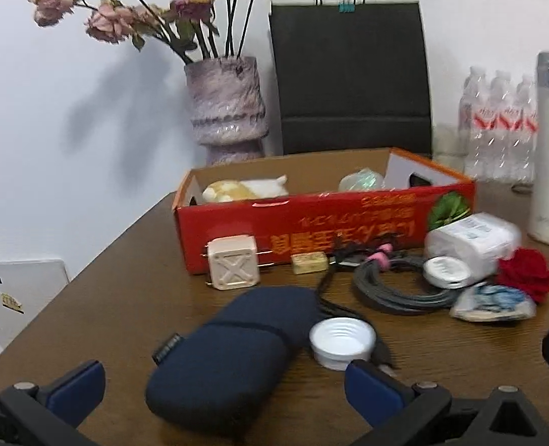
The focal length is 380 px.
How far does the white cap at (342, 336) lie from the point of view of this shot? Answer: about 23.2 centimeters
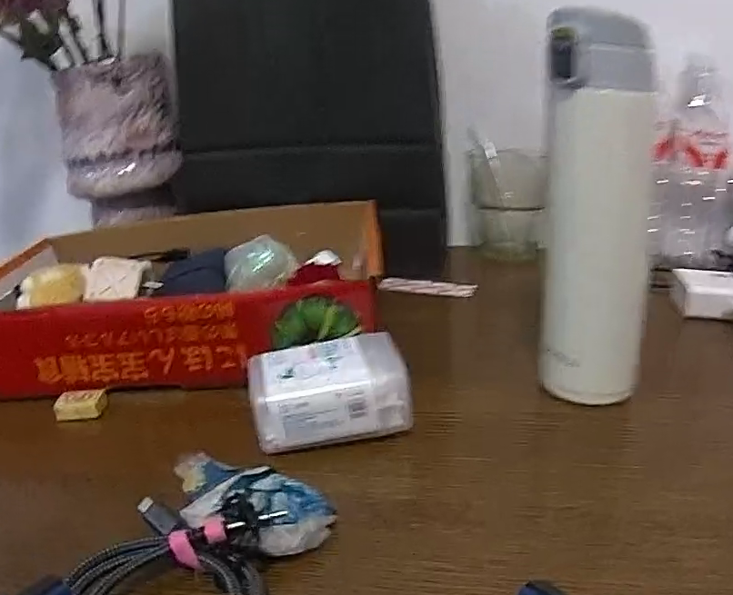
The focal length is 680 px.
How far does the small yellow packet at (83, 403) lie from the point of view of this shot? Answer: about 40.4 centimeters
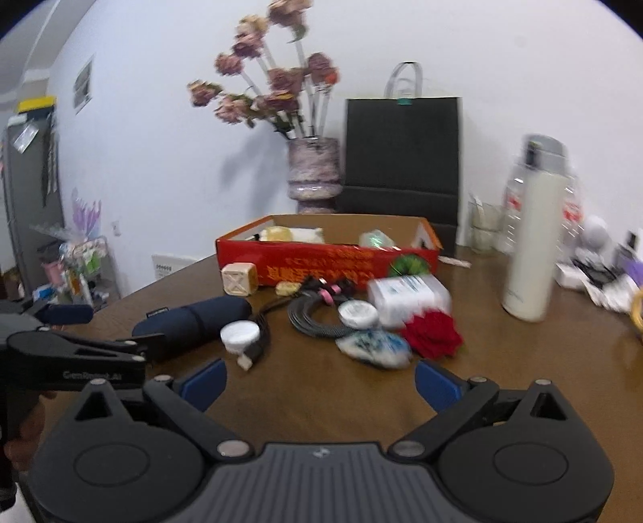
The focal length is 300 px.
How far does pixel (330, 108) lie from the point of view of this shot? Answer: about 65.2 centimeters
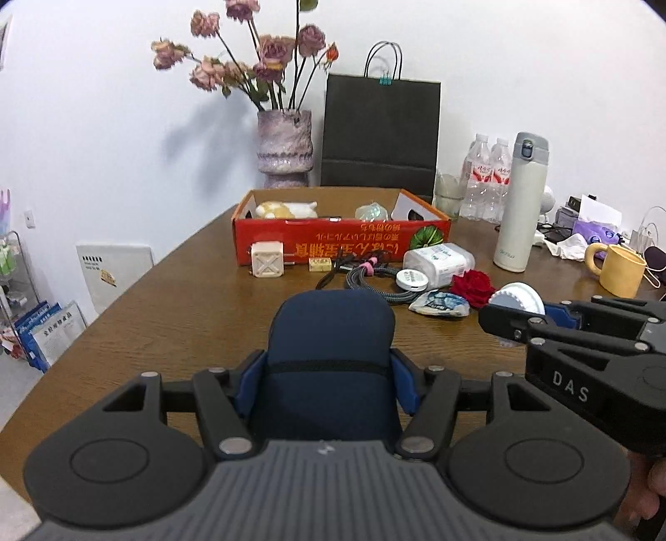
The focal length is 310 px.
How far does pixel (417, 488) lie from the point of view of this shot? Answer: about 4.5 centimeters
